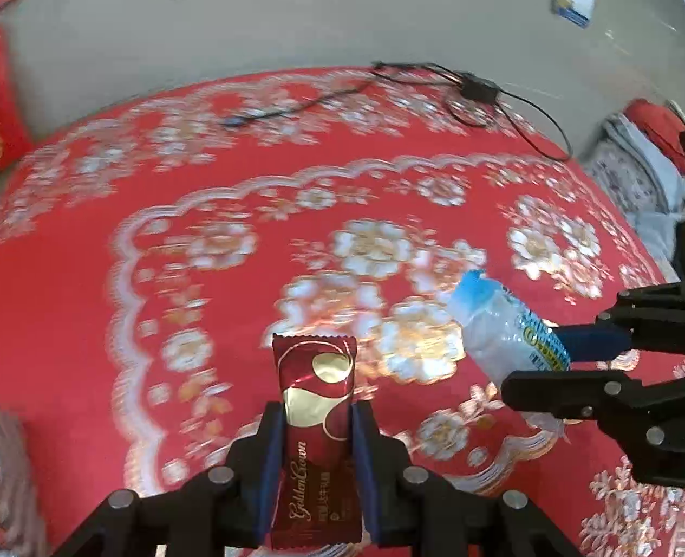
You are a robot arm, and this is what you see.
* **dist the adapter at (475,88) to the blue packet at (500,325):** 0.504 m
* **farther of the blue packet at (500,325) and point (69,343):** Point (69,343)
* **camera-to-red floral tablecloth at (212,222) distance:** 0.232 m
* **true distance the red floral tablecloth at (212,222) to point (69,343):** 0.135 m
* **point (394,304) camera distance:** 0.208 m
